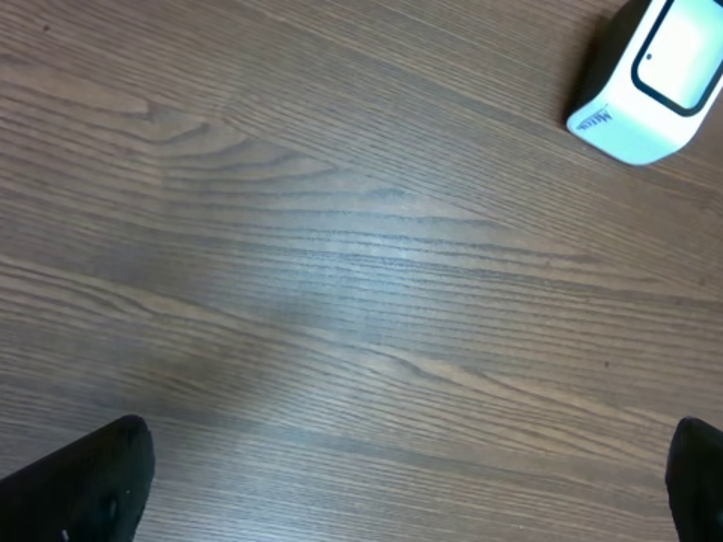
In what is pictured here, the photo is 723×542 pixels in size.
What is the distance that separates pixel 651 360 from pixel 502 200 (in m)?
0.207

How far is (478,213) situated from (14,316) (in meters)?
0.328

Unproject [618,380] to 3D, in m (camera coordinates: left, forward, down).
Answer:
(-0.230, 0.417, 0.098)

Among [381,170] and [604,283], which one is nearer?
[381,170]

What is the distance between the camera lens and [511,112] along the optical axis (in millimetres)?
399

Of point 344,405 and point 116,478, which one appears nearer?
point 116,478

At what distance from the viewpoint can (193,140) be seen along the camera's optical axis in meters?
0.349

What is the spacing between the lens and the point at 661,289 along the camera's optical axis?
0.428 metres

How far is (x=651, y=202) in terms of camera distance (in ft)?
1.401

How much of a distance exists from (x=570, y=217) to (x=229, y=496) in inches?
13.60

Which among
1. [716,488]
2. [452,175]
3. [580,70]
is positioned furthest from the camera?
[580,70]

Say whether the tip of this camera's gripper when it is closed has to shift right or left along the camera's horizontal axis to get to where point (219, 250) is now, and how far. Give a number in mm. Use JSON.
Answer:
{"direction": "left", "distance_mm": 106}

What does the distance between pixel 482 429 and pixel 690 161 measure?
321 millimetres

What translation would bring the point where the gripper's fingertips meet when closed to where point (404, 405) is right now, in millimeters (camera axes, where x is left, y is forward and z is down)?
(-26, 281, 70)

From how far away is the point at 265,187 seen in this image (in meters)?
0.358

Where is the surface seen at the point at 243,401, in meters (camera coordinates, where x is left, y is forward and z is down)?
(0.082, 0.352, 0.092)

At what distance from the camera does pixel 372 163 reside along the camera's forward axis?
14.75 inches

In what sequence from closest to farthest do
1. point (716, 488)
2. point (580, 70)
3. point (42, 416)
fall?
point (716, 488) < point (42, 416) < point (580, 70)

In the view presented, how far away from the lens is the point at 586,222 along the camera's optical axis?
41.2cm

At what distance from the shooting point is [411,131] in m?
0.381

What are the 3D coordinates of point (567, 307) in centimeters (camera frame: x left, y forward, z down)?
(-17.7, 40.7, 3.2)

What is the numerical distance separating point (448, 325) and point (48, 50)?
33.2cm

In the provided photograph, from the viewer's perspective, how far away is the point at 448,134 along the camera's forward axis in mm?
387

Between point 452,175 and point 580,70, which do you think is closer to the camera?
point 452,175

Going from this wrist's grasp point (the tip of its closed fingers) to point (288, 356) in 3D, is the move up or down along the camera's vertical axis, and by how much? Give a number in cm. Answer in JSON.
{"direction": "down", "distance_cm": 2.7}

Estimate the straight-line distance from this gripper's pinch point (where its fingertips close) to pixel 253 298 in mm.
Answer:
273

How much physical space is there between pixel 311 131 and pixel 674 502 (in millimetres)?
331
